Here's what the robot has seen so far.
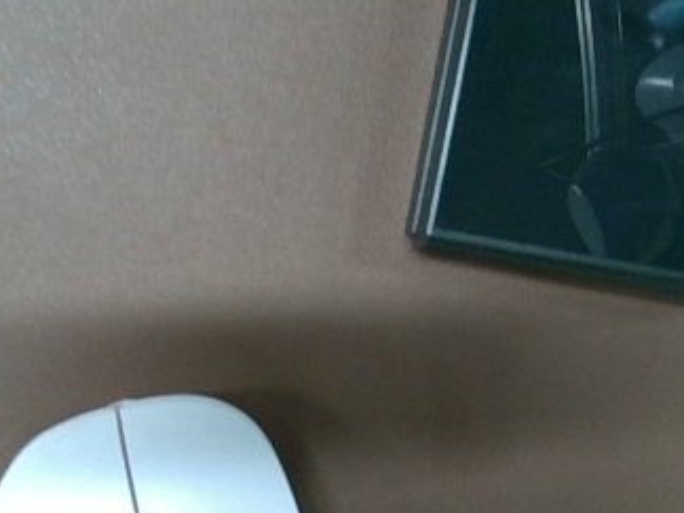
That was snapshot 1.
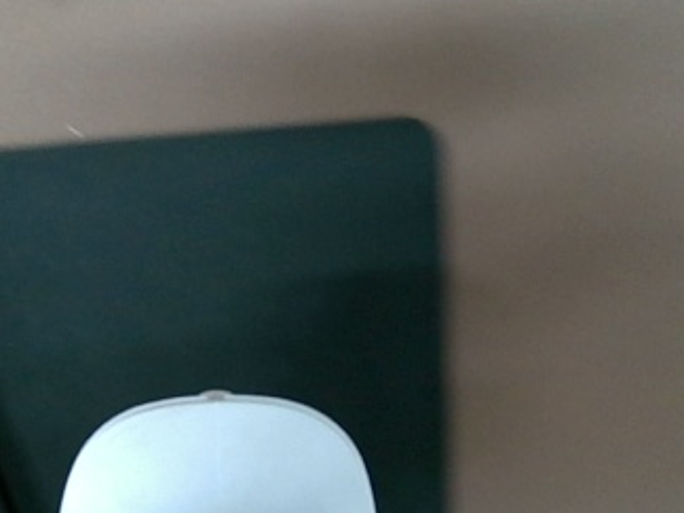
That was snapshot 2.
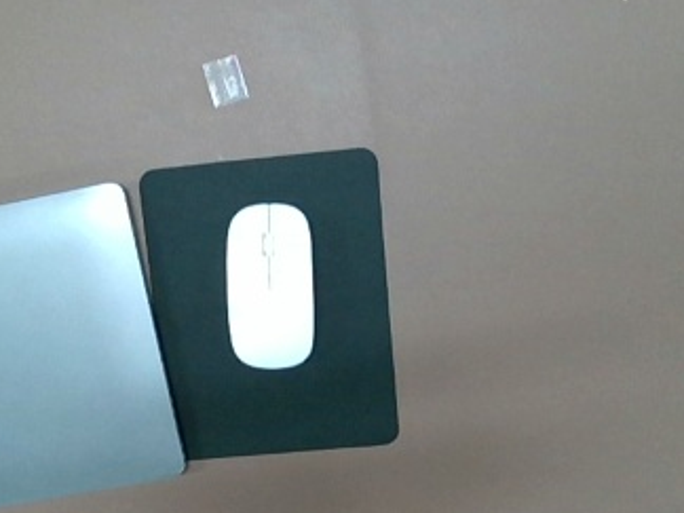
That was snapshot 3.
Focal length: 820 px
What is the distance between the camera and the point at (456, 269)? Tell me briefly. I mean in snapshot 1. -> 16.6 centimeters or so.
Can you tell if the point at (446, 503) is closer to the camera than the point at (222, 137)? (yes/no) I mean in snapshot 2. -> No
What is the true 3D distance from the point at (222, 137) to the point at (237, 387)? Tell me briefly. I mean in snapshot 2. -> Just about 8.1 centimeters.
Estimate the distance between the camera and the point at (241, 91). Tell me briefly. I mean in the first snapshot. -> Estimated at 15.6 centimeters.
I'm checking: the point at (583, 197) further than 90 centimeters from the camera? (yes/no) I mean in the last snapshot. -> No
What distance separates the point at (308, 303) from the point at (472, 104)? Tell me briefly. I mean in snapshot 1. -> About 4.8 centimeters apart.
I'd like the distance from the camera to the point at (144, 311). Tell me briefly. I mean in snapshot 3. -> About 55.6 centimeters.
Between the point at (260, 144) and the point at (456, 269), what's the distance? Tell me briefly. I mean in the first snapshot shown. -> Estimated: 4.6 centimeters.
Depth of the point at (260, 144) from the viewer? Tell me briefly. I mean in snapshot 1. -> About 15.8 centimeters.
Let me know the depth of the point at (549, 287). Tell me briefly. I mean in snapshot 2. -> The point at (549, 287) sits about 24.6 centimeters away.
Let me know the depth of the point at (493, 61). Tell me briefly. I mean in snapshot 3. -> I'd estimate 55.8 centimeters.
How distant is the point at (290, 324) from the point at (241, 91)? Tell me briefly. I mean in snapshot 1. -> Close to 4.5 centimeters.
